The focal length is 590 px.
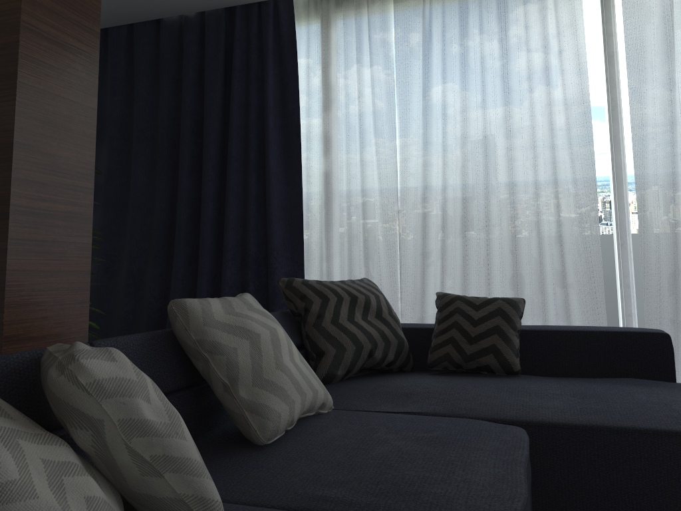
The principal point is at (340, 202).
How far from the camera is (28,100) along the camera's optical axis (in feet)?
7.86

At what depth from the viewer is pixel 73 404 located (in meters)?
0.91

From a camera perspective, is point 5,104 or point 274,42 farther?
point 274,42

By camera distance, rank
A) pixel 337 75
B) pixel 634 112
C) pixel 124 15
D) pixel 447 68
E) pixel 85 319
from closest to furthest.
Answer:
pixel 85 319 → pixel 634 112 → pixel 447 68 → pixel 337 75 → pixel 124 15

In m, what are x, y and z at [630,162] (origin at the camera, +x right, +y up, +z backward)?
(1.65, 0.23, -3.33)

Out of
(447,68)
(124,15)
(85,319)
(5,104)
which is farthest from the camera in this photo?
(124,15)

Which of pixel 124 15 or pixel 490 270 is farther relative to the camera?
pixel 124 15

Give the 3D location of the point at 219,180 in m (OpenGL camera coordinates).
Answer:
(-0.80, 0.15, -3.90)

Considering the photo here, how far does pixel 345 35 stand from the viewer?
3.76 m

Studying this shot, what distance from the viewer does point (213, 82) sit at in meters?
3.93

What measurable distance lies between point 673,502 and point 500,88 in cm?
232

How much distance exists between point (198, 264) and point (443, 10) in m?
2.22

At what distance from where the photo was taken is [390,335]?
260cm

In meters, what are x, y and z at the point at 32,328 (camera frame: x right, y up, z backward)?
(-1.24, -0.50, -2.36)

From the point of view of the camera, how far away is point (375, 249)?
11.7 feet

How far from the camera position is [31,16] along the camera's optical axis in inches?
95.8

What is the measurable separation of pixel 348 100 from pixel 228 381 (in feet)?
8.08

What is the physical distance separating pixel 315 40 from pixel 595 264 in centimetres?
220

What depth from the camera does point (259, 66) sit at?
391 cm

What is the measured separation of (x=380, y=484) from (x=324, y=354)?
1153 millimetres

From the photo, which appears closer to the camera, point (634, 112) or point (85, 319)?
point (85, 319)

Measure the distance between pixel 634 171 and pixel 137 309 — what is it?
3.23 m

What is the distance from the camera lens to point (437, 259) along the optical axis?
347 centimetres
